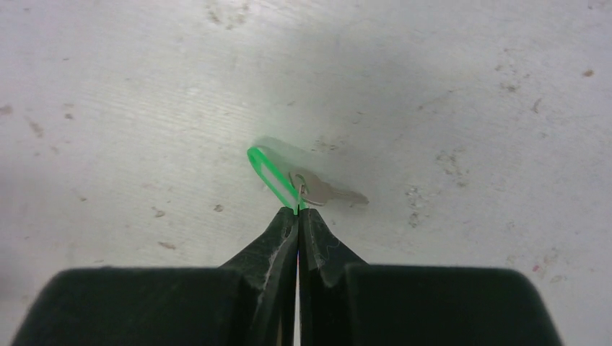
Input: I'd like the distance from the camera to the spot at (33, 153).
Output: 175 mm
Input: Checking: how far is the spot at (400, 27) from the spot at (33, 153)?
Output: 211 mm
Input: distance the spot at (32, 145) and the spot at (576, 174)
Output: 321 mm
